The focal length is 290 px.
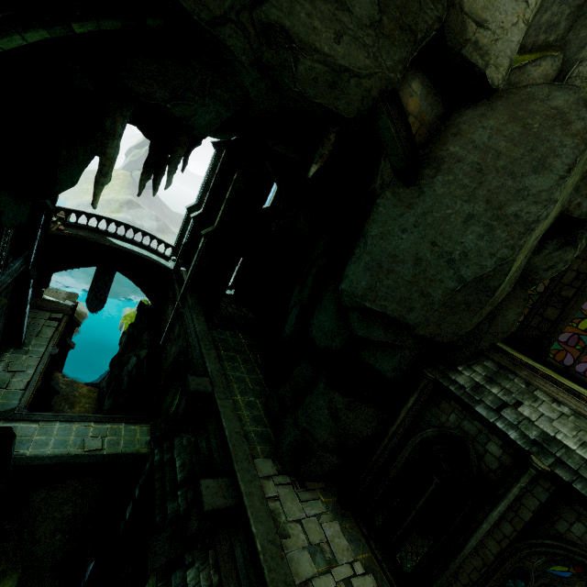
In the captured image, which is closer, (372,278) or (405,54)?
(405,54)

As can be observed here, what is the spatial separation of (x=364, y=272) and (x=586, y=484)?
6.60m

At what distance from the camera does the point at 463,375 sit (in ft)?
29.5

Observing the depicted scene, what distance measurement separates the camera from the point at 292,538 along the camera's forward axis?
338 inches

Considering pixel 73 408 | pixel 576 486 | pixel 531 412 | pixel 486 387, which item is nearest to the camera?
pixel 576 486

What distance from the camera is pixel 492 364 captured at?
29.2 feet

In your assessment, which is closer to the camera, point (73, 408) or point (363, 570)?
point (363, 570)

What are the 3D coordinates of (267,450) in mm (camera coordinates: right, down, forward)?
(-1003, 6033, 11258)

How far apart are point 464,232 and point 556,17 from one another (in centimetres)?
536

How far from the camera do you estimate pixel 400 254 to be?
7887mm

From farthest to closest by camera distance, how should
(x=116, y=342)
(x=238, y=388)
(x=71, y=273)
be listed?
1. (x=71, y=273)
2. (x=116, y=342)
3. (x=238, y=388)

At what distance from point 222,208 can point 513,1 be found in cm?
1607

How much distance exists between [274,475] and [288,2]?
40.8ft

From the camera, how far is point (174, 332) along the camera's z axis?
64.5 feet

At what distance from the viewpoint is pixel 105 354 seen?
32219 mm

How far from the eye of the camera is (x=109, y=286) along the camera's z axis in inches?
1073

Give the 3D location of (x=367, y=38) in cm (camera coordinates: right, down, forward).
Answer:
(135, -465, 536)

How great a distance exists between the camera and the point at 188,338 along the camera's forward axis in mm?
16484

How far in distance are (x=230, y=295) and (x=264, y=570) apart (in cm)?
2009

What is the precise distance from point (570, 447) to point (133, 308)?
46.0 meters

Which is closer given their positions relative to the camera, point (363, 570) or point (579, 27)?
point (579, 27)

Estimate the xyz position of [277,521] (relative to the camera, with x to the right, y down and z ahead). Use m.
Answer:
(-0.48, 6.88, 8.86)

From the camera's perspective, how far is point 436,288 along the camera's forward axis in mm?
7617
